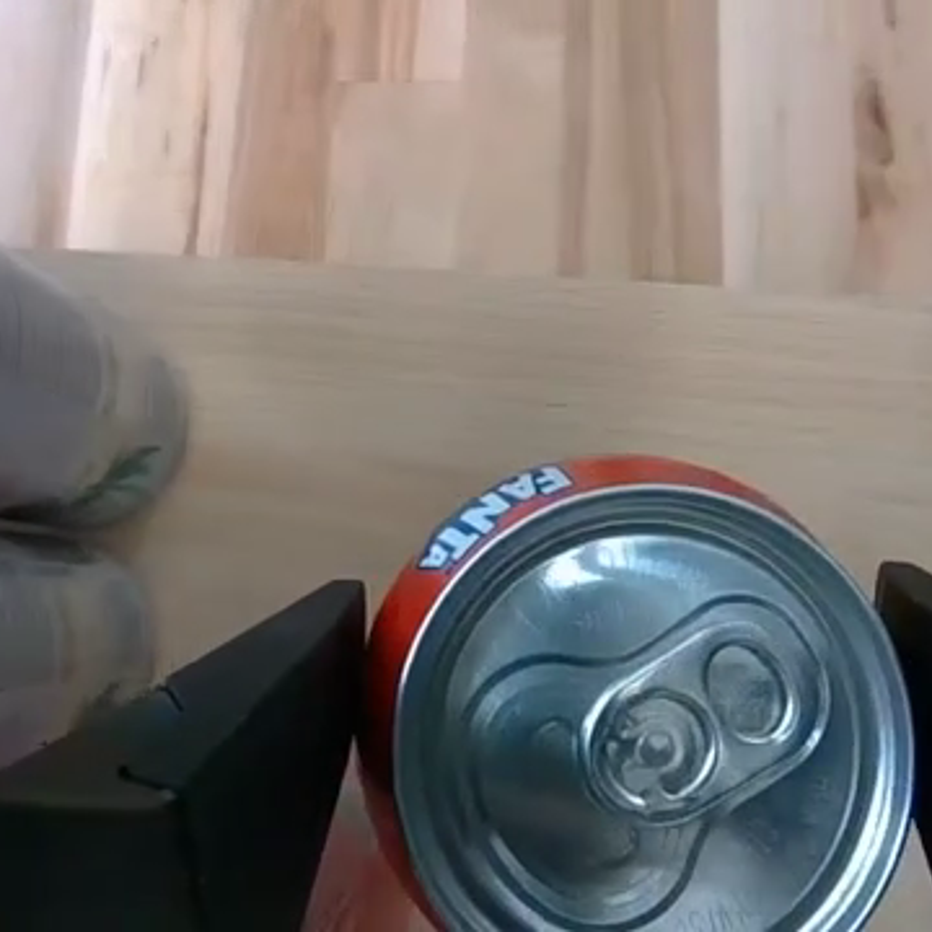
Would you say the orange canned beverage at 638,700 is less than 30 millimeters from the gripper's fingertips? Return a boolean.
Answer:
true
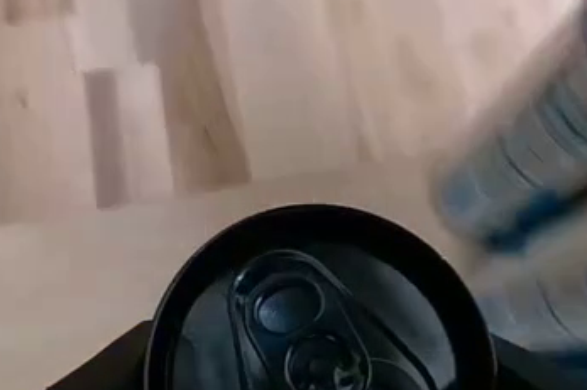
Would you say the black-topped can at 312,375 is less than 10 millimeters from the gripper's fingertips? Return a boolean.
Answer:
false
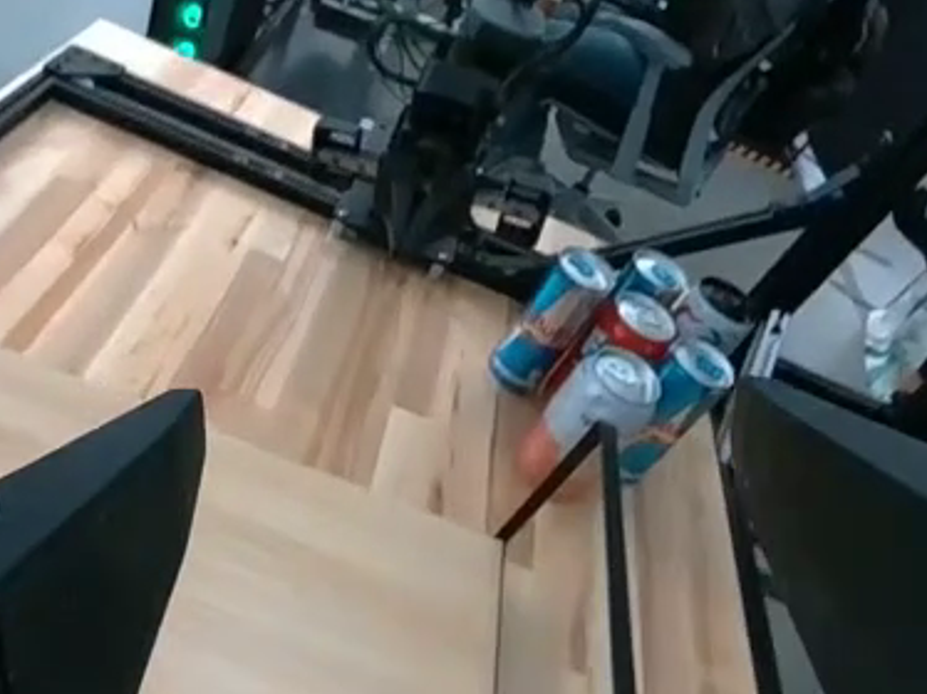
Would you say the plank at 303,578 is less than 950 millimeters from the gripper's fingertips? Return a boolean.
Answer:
true
